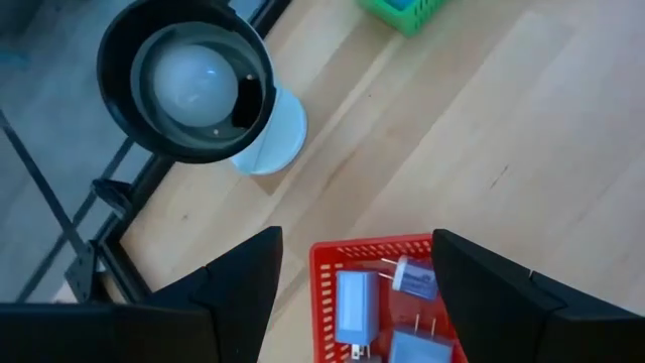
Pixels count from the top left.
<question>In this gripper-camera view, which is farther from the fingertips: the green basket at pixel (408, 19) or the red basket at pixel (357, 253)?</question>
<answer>green basket</answer>
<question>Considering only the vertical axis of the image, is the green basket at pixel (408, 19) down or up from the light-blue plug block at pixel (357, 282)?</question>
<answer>up</answer>
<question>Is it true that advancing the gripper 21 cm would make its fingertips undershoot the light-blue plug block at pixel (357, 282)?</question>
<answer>no</answer>
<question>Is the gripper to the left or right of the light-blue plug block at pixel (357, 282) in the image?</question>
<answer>left</answer>
